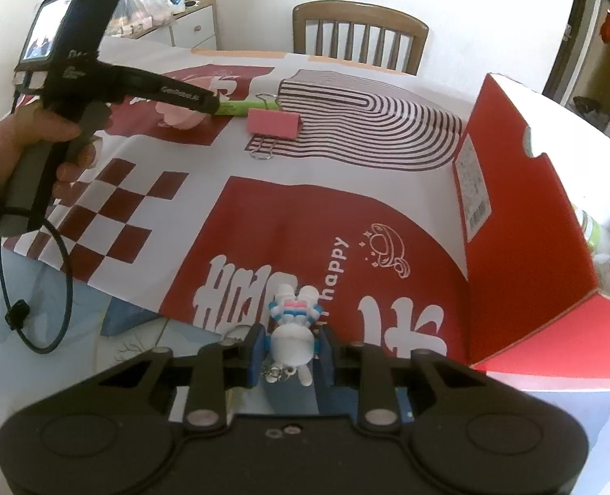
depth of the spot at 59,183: 17.4 cm.
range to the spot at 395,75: 40.3 cm.
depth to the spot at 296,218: 22.0 cm.
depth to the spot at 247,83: 32.7 cm.
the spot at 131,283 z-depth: 18.6 cm.
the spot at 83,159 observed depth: 18.8 cm.
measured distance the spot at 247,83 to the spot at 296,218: 21.9 cm.
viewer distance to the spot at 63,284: 17.9 cm.
